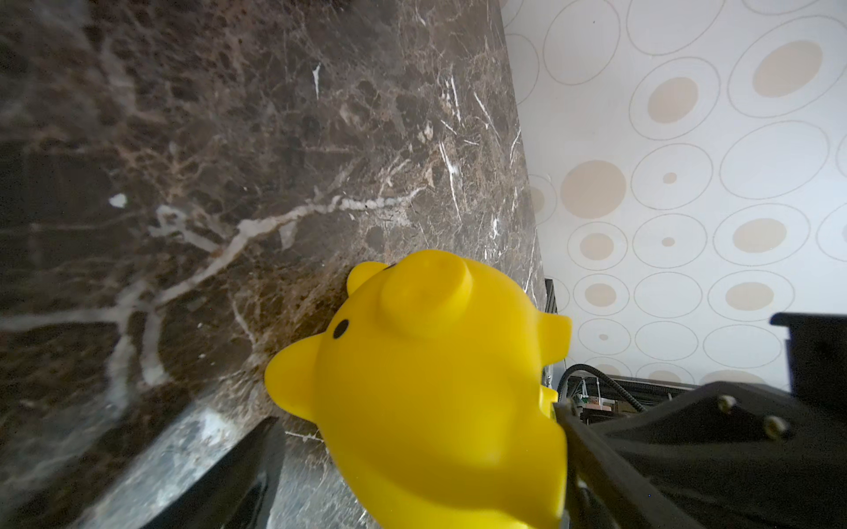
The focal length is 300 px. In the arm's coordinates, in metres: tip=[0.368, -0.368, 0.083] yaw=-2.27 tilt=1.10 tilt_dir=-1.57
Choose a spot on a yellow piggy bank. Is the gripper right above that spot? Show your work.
Yellow piggy bank: pixel (425, 399)
Where the gripper would land: (419, 432)
Gap right in the image ~ -0.011 m (measured in the arm's xy plane; from this camera angle, the point appears right of the landing spot)
Gap up in the image ~ 0.013 m
Image right, in the arm's axes = (cos(yaw), sin(yaw)) = (cos(-2.27), sin(-2.27)) = (-0.644, -0.765)
Image up, in the arm's axes = (-sin(yaw), cos(yaw)) = (0.765, -0.644)
Move = gap right * image right + gap up * image up = -0.011 * (-0.644, -0.765) + 0.013 * (0.765, -0.644) = (0.017, 0.000) m
New position = tip + move = (0.368, -0.368) + (0.017, 0.000) = (0.385, -0.368) m
Distance to move = sqrt(0.017**2 + 0.000**2) = 0.017 m
Lined up (within 0.02 m)? 0.017 < 0.02, so yes
